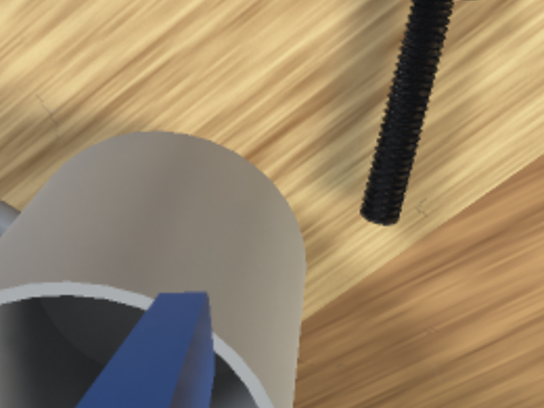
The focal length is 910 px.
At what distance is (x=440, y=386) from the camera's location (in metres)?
0.30

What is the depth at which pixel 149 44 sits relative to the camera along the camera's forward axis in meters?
0.26

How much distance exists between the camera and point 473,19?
0.25 m

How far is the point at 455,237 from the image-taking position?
10.87 inches

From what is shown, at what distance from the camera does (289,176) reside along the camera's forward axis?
0.893 ft

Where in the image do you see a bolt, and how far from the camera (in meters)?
(419, 61), 0.238 meters

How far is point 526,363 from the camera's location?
292 millimetres

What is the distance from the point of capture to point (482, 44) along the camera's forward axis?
25.1 centimetres

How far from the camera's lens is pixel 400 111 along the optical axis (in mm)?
244

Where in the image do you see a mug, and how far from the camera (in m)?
(51,350), 0.286 m
